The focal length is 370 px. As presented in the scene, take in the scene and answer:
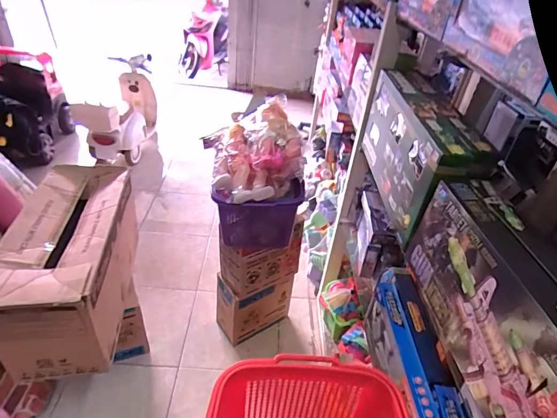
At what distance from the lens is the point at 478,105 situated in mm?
1114

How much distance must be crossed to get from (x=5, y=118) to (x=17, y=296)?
1.665 metres

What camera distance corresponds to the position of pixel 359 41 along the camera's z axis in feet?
4.719

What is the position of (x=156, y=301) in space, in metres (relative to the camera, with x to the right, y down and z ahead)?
(-0.554, 0.421, 1.690)

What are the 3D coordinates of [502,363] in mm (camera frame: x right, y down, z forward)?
(316, 218, 524)

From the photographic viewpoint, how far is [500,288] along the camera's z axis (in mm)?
534

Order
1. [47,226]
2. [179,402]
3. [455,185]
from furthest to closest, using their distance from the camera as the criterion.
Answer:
[179,402] > [47,226] > [455,185]

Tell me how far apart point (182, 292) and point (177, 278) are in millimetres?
74

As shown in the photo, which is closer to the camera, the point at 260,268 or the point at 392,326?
the point at 392,326

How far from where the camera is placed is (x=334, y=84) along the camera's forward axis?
182.1 cm

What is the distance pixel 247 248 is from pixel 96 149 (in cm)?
174.9

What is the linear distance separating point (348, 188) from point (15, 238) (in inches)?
42.08

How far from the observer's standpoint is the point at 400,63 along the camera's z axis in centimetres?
107.8

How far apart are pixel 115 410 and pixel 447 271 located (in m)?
1.198

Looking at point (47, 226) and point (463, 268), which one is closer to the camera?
point (463, 268)

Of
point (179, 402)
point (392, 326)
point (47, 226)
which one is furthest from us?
point (179, 402)

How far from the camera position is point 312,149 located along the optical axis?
2171 mm

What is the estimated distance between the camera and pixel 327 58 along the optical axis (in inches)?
84.85

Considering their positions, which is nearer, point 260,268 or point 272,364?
point 272,364

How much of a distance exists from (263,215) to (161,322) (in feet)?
2.773

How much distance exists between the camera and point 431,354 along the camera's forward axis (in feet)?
2.619

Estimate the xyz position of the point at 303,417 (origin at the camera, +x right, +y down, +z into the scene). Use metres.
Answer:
(0.045, 0.378, 0.674)

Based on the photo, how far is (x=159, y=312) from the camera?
166.0cm
